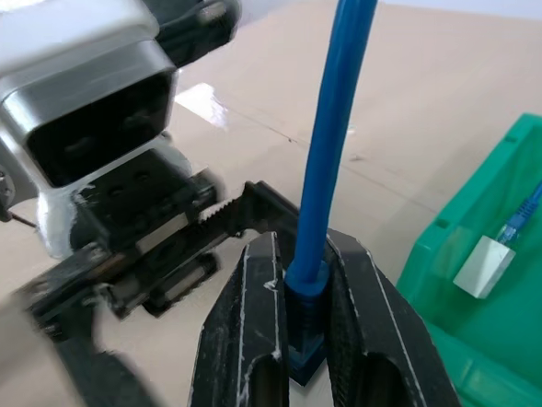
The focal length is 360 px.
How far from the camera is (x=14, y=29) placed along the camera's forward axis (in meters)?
0.080

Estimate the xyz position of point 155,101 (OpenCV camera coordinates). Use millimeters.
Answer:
(-33, -29, 103)

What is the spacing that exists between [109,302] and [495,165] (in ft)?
0.711

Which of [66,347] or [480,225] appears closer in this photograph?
[66,347]

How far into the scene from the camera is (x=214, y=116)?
18.47 inches

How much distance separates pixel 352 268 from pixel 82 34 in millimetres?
83

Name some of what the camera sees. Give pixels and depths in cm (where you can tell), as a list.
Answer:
- blue cable (335, 121)
- small white block (484, 263): 21.7 cm

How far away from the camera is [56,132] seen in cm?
8.5

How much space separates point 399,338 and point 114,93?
0.271ft

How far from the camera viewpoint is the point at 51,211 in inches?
4.84

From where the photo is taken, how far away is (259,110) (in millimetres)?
460

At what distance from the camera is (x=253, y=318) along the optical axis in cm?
6.3

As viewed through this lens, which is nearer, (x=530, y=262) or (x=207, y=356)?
(x=207, y=356)

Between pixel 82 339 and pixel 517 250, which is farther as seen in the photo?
pixel 517 250

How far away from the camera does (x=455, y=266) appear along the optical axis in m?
0.215

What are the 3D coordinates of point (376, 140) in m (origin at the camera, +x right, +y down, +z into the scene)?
(0.107, -0.064, 0.370)

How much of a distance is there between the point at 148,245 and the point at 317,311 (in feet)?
0.244

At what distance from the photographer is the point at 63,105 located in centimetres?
8.2
